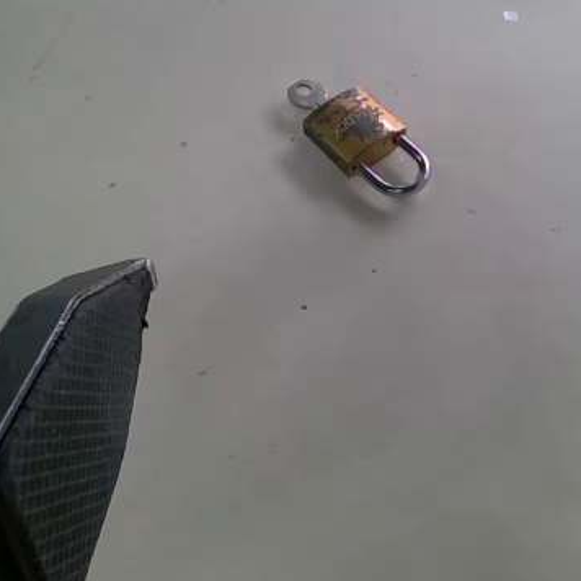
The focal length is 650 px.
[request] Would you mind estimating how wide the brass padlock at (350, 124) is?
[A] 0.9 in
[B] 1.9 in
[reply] [A]
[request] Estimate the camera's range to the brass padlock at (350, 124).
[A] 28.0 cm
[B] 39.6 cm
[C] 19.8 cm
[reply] [C]
